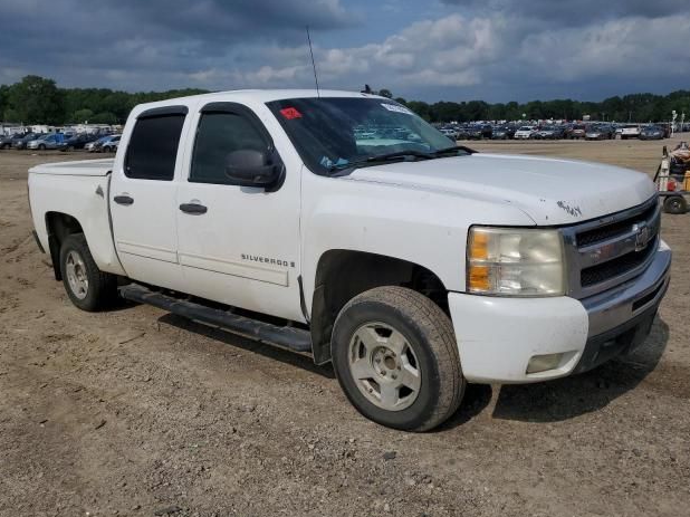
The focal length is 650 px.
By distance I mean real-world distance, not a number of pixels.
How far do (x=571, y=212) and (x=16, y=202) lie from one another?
15367mm

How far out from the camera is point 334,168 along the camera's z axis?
3.88 metres

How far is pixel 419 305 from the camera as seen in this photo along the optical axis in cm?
339

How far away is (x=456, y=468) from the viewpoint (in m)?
3.27

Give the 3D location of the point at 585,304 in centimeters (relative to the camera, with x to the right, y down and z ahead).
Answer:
(117, 22, 315)

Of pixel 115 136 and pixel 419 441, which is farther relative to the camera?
pixel 115 136

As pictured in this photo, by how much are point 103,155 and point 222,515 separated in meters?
40.9

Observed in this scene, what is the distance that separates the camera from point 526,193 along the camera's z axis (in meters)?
3.18

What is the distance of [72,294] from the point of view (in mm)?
6341

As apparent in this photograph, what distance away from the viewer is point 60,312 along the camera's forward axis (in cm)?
636

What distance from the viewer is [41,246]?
6639mm

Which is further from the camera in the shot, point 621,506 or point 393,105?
point 393,105

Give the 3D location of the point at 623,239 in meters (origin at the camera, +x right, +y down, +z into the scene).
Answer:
(1.47, -0.10, 3.44)

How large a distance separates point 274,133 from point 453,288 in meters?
1.60

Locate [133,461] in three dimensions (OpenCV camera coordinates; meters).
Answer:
(-1.12, 1.08, 3.46)

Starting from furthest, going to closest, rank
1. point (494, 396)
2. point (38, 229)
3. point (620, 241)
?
point (38, 229), point (494, 396), point (620, 241)

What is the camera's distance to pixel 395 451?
3.45m

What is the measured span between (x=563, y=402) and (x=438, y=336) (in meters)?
1.17

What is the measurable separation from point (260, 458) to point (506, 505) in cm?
127

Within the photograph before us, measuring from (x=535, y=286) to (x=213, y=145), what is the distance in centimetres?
245

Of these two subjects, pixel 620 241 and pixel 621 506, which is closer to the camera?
pixel 621 506

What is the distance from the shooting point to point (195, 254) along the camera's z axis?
454 centimetres

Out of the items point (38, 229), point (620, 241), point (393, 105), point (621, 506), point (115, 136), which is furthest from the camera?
point (115, 136)
